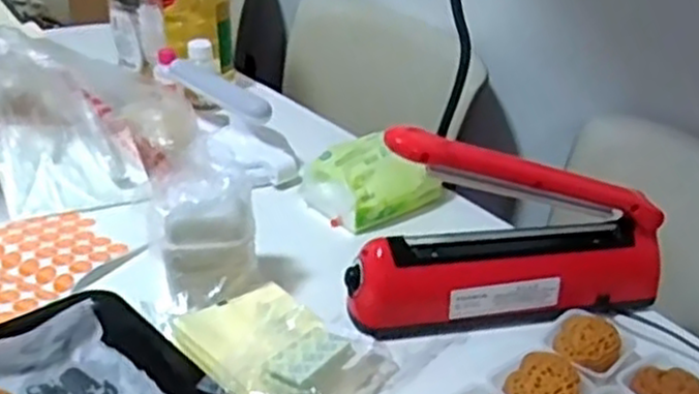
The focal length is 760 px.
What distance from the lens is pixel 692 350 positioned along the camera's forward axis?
66.7 cm

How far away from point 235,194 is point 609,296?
0.37 meters

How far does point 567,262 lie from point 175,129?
0.46 meters

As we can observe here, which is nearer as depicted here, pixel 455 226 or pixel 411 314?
pixel 411 314

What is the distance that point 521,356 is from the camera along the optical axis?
614 millimetres

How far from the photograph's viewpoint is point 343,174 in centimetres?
82.1

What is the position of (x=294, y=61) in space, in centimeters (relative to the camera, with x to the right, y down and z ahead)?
(-8.1, -21.4, 128.7)

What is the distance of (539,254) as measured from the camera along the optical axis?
69.9 cm

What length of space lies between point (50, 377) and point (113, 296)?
0.08m

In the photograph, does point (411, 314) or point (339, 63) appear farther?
point (339, 63)

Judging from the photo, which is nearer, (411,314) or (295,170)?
(411,314)

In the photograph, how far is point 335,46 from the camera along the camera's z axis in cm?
120.5

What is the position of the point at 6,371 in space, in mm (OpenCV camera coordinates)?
(-260, 137, 614)

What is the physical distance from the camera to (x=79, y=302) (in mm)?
650

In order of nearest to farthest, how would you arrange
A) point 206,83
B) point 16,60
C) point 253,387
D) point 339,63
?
point 253,387 → point 16,60 → point 206,83 → point 339,63

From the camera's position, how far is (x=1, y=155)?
834 millimetres

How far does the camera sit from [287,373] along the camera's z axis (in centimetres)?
58.5

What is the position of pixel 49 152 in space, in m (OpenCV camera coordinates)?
(-0.308, -0.042, 0.859)

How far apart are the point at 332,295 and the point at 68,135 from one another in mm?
346

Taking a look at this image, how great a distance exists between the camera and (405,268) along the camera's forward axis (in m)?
0.66

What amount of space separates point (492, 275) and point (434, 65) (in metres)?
0.46

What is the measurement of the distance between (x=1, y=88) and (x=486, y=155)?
50.5 centimetres

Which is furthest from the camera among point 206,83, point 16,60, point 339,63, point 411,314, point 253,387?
point 339,63
